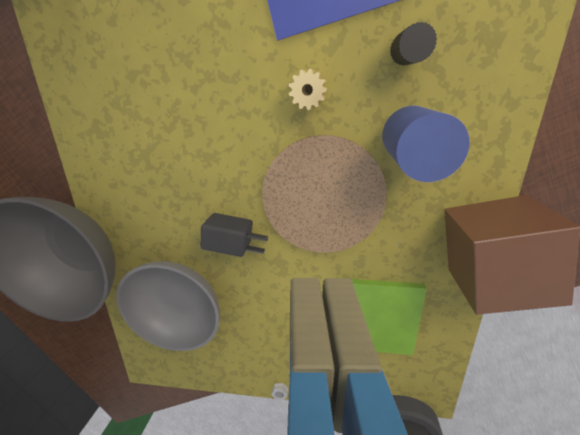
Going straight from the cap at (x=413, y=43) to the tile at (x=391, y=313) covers 22 cm.
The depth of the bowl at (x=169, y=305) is 32 cm.
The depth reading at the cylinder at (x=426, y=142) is 17 cm.
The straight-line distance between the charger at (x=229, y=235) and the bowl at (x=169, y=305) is 13 cm.
